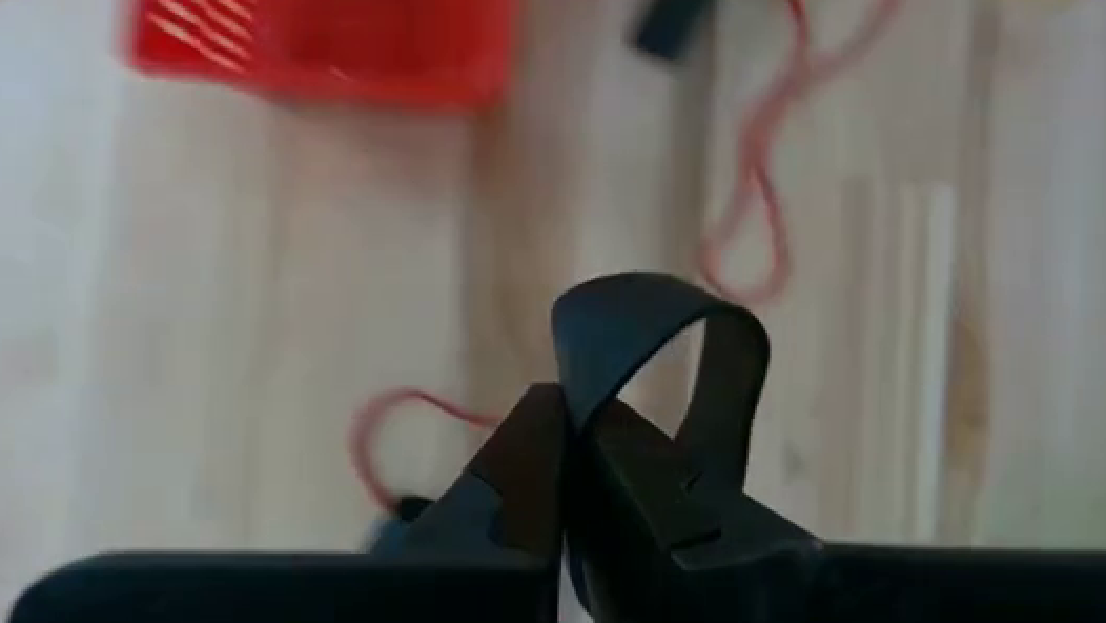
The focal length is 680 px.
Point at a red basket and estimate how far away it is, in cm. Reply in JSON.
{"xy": [303, 5], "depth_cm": 25.0}
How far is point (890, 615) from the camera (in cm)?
3.6
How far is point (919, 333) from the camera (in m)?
0.239
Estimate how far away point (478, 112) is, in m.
0.249
